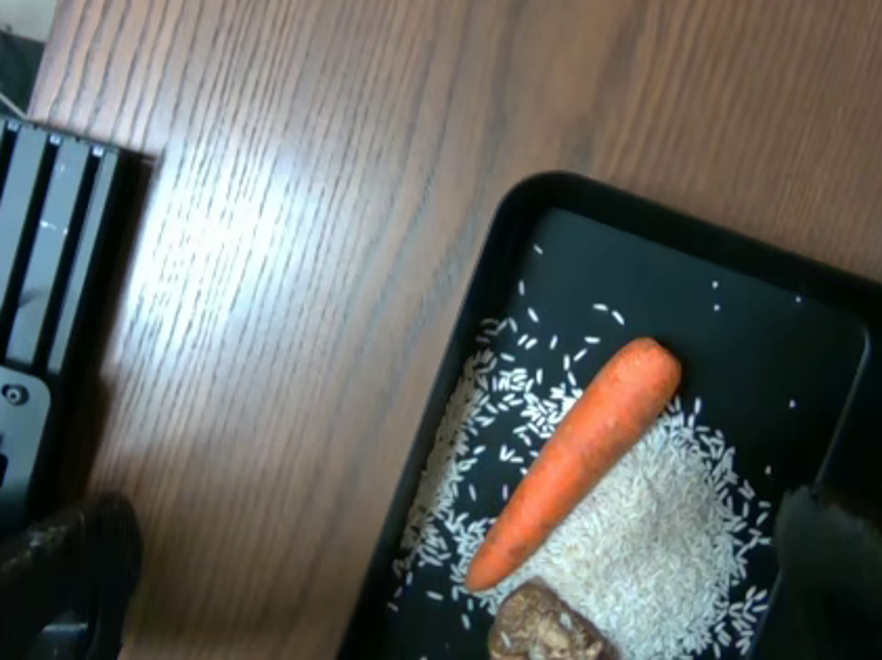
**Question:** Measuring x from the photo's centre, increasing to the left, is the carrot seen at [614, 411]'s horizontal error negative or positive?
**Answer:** negative

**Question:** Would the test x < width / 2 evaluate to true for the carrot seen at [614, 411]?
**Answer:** no

